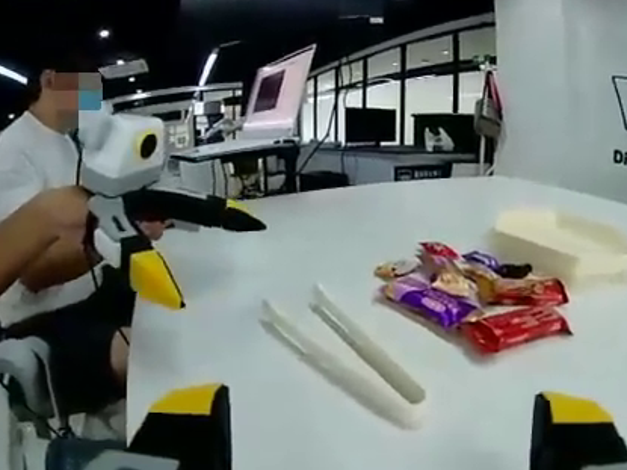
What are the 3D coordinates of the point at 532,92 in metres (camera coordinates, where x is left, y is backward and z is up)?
(-1.729, -1.960, 1.221)

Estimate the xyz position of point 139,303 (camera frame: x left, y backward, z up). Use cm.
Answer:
(17.9, -28.2, -6.5)

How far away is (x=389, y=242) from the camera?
0.41m

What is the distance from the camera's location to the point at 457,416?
5.42 inches

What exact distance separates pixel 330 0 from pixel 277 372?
0.80 metres

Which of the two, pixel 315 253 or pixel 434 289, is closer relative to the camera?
pixel 434 289

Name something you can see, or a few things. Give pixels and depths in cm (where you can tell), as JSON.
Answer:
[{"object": "container", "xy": [565, 244]}, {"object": "wrapped snacks", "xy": [475, 295], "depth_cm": 24.7}]

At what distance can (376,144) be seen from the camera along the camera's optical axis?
9.740 ft

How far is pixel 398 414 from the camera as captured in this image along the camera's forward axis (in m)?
0.15

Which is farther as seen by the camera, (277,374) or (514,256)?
(514,256)

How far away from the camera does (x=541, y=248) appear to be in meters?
0.27

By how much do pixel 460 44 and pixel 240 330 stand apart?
4.21 meters

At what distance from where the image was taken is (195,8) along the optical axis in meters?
0.71

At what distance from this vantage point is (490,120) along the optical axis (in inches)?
89.25

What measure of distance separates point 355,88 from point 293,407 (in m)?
5.65

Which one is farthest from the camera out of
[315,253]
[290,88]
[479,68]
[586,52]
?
[479,68]

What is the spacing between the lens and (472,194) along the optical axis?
703mm

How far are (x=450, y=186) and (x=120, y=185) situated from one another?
799 millimetres
